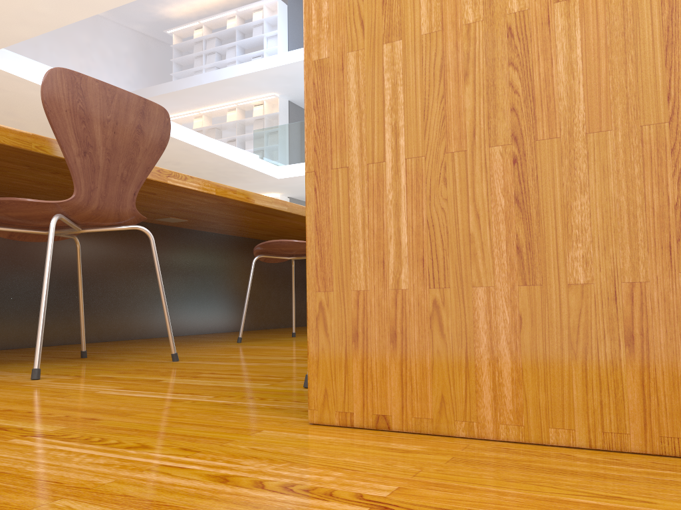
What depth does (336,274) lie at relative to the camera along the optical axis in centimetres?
71

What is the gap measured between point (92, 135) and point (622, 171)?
121 cm

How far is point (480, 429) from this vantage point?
24.4 inches

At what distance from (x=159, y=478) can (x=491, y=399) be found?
0.33m

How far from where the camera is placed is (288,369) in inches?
52.7

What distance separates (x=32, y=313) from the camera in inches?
90.2

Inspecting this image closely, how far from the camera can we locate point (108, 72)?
13242 mm

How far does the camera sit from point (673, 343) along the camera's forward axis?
0.54 meters

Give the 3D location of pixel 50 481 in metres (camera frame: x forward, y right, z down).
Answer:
(0.50, -0.25, 0.19)

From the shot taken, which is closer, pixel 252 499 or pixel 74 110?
pixel 252 499

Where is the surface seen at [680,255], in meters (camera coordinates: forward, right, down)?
(0.54, 0.31, 0.00)

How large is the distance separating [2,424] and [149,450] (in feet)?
0.92

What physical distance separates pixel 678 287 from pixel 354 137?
0.38m

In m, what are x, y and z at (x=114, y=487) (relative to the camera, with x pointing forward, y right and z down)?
(0.48, -0.18, 0.19)

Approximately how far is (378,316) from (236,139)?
1203 cm

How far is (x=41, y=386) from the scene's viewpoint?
112cm

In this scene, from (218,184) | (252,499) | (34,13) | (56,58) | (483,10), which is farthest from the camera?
(56,58)

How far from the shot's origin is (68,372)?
1.35 metres

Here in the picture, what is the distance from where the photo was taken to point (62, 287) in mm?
2414

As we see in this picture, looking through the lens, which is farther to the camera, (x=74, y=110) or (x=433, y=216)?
(x=74, y=110)

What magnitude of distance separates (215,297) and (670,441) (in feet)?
9.48

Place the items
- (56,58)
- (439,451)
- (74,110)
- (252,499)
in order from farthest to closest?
(56,58) → (74,110) → (439,451) → (252,499)

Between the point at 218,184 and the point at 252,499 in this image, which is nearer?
the point at 252,499
